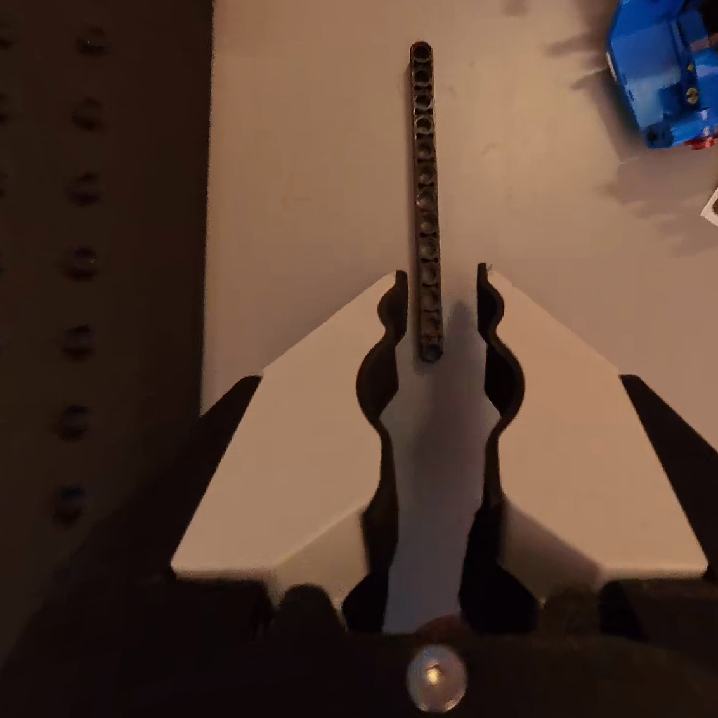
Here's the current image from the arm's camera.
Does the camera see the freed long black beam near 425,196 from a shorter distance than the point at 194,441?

no

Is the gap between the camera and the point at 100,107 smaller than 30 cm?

yes

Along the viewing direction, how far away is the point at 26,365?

15.4 cm

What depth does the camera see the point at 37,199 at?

15.4 cm

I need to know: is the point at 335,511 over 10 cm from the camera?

no

